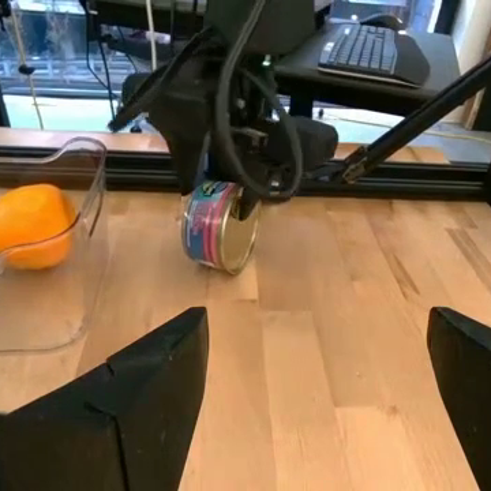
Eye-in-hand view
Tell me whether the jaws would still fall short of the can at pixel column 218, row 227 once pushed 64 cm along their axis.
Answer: No.
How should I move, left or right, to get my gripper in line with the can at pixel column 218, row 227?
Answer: left
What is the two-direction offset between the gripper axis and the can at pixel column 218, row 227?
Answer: 5.7 cm left and 5.3 cm down.
